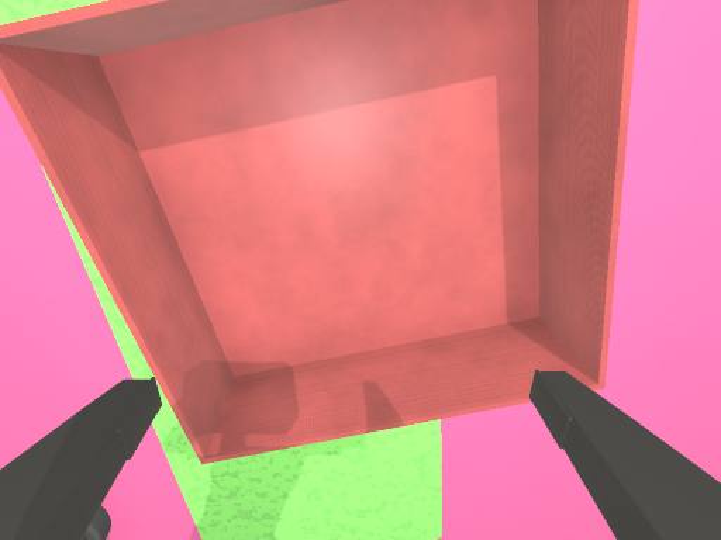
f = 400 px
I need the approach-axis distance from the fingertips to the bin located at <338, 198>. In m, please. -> 0.184 m.
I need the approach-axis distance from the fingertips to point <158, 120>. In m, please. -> 0.182 m.
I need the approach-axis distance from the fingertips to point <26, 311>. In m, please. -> 0.185 m.
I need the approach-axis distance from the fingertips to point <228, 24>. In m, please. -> 0.176 m.
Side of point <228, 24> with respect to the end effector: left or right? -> Left.
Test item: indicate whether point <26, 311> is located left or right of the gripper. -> Left.
